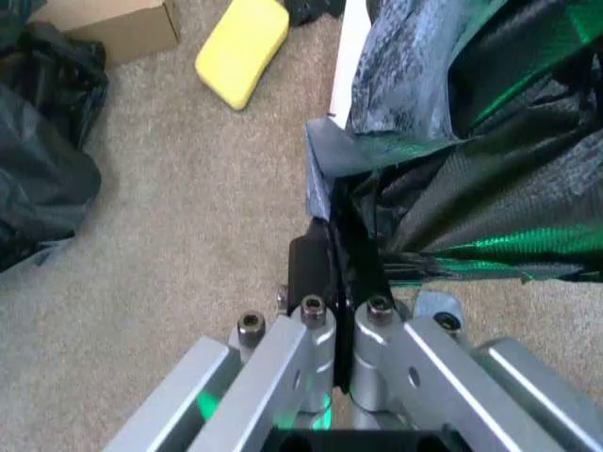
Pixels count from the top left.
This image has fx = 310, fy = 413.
From this vantage point, how far off is point x=66, y=89? No need to be exact.
314 millimeters
How far off is point x=5, y=91 from whoever took this picture? No need to be exact.
248 millimeters
Estimate the distance from the camera to point x=191, y=90. No need to be exact.
374 millimeters
